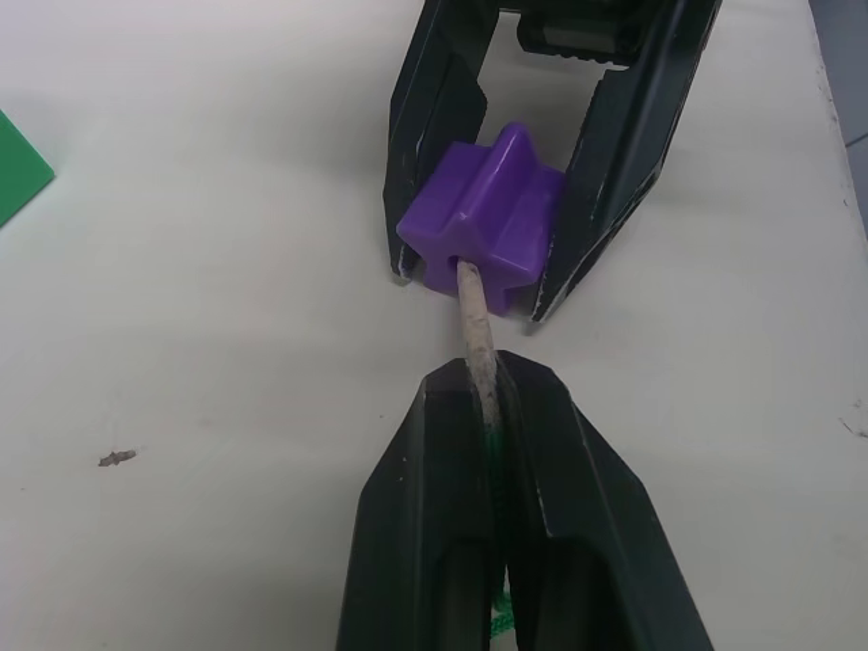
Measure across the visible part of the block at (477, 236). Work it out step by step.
True size ~ 3.8 cm
Edges: (440, 292), (535, 152)
Size in pixels = sqrt((535 - 440)**2 + (292 - 152)**2) = 169 px
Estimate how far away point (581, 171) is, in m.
0.105
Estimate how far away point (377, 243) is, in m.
0.137
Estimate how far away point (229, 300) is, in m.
0.130
